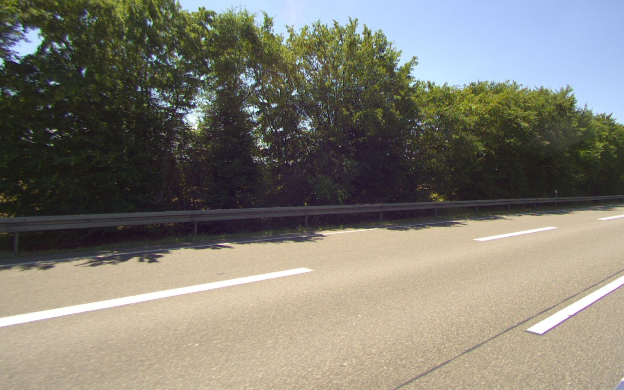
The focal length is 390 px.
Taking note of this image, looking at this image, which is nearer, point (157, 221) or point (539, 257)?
point (539, 257)

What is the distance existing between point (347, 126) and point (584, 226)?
10004mm

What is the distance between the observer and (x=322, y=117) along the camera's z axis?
60.0ft

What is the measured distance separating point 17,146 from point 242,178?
235 inches

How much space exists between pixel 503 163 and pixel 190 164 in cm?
2385

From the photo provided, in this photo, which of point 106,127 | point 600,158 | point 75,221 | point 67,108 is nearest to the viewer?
point 75,221

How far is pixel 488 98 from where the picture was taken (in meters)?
24.4

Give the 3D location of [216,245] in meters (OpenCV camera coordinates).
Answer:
(-2.29, 1.18, 9.46)

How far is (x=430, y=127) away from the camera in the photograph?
22824mm

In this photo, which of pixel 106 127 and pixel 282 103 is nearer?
pixel 106 127

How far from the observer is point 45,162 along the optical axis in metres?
10.1

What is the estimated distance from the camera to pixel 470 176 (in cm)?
2308

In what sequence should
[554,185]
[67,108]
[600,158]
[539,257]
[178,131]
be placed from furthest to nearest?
[600,158]
[554,185]
[178,131]
[67,108]
[539,257]

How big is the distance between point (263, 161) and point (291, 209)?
124 inches

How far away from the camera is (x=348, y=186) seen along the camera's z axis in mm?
16815

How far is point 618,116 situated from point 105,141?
51473 mm

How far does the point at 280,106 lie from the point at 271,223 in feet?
15.5

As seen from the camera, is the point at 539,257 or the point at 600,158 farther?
the point at 600,158

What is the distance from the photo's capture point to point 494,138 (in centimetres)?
2431

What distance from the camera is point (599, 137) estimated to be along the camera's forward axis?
34.6m

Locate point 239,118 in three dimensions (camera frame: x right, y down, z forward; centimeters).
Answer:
(-250, -252, 1342)

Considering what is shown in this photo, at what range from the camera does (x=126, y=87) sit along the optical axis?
441 inches

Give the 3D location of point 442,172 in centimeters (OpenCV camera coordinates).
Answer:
(745, -125, 2195)
